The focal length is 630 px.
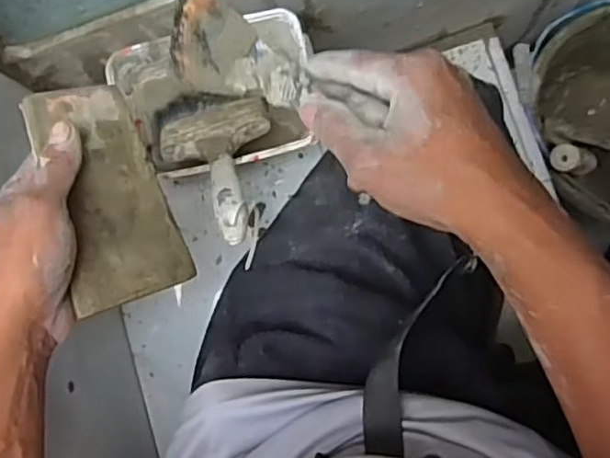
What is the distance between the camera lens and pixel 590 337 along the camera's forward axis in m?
0.30

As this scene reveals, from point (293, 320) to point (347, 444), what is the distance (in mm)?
96

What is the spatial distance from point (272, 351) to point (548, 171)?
50.8 centimetres

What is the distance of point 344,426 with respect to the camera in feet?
1.34

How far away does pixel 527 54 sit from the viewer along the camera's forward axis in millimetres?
815

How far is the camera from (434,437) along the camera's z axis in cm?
39.2

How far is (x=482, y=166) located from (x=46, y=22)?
0.36 meters

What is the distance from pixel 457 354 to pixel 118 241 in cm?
24.4

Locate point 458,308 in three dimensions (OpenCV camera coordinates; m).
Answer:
(0.105, 0.055, 0.454)

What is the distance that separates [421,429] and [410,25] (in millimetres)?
494

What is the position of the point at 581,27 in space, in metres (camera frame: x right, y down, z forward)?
(0.359, -0.267, 0.859)

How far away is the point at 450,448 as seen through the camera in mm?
387

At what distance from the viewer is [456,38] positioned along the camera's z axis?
2.684 feet

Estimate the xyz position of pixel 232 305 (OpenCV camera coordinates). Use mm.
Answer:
(-60, 61, 499)

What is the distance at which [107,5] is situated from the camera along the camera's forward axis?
18.69 inches

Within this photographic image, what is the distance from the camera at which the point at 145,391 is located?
591 mm

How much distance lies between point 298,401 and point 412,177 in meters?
0.19

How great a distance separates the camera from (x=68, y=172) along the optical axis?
0.35m
